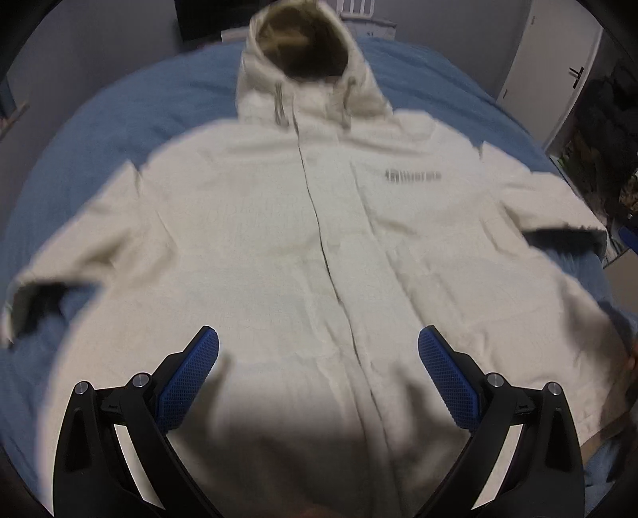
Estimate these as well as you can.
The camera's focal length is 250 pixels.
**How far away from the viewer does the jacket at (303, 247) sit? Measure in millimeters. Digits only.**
247

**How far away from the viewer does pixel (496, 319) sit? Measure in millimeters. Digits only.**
165

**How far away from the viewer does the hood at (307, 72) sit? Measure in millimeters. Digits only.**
392

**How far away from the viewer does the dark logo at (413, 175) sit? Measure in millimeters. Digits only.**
302

